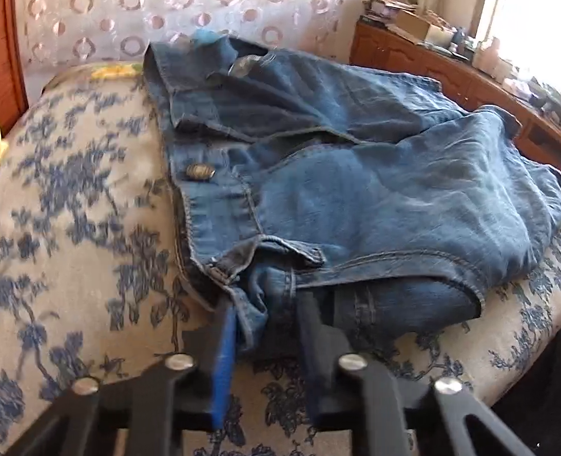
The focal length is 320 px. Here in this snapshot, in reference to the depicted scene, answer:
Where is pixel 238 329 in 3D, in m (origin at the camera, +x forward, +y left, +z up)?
(0.106, 0.014, -0.036)

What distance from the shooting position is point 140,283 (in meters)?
0.16

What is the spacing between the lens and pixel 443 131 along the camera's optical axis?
0.27 m

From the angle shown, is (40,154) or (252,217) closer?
(252,217)

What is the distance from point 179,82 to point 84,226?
9.06 inches

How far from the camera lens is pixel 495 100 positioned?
116.1cm

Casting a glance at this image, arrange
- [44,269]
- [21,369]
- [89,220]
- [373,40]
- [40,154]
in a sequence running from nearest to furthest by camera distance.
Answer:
1. [21,369]
2. [44,269]
3. [89,220]
4. [40,154]
5. [373,40]

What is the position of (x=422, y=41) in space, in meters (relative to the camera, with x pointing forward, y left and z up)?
(1.506, -0.856, 1.097)

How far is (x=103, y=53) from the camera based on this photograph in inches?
61.28

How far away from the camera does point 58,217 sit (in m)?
0.17

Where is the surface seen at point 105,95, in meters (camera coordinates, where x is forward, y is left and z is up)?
(0.318, 0.213, 0.161)

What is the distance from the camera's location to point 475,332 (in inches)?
6.49

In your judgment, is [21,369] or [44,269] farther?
[44,269]

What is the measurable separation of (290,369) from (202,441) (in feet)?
0.17

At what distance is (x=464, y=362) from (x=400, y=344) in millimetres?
45

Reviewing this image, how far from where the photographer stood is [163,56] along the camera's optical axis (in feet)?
1.17

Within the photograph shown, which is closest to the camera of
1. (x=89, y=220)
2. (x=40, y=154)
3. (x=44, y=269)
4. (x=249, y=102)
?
(x=44, y=269)

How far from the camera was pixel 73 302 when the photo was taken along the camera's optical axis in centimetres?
13.8

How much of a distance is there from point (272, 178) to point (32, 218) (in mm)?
174

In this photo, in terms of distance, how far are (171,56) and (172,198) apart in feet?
0.88

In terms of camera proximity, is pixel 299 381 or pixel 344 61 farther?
pixel 344 61

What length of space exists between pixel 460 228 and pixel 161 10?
207.8cm

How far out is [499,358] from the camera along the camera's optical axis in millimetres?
151
